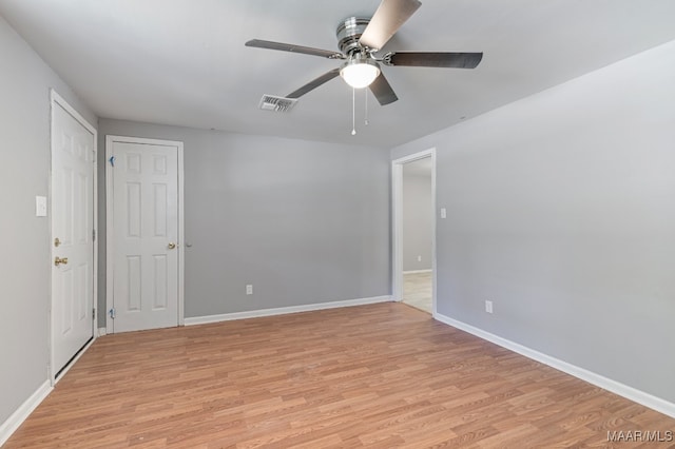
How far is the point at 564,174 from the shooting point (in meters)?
2.58

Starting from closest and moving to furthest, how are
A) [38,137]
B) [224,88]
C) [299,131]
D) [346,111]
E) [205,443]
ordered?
[205,443], [38,137], [224,88], [346,111], [299,131]

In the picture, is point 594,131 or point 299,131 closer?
point 594,131

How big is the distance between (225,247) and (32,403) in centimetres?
214

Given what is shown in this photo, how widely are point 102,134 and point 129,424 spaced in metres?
2.89

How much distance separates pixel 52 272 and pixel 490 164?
3.83 meters

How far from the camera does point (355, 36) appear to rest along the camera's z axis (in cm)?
171

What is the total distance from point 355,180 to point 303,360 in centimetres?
266

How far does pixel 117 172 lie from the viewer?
3428mm

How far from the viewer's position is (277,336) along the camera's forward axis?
3336 mm

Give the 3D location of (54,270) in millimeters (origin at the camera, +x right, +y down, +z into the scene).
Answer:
(-2065, 335, 2326)

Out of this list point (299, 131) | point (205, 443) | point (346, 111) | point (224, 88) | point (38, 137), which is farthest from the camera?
point (299, 131)

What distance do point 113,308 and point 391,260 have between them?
352cm

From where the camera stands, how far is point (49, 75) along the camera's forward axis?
7.42 ft

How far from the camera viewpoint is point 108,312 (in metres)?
3.39

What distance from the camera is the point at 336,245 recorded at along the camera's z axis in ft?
14.8

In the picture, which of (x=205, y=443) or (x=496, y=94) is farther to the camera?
(x=496, y=94)

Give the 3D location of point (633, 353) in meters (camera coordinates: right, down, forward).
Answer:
(2.02, 0.88, 2.18)

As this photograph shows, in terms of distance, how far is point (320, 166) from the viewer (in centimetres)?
440

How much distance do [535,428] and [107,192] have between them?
420 cm

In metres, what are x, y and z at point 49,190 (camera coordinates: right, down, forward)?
(-2.02, -0.24, 2.23)

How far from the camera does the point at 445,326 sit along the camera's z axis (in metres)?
3.68

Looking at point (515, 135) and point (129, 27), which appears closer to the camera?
point (129, 27)
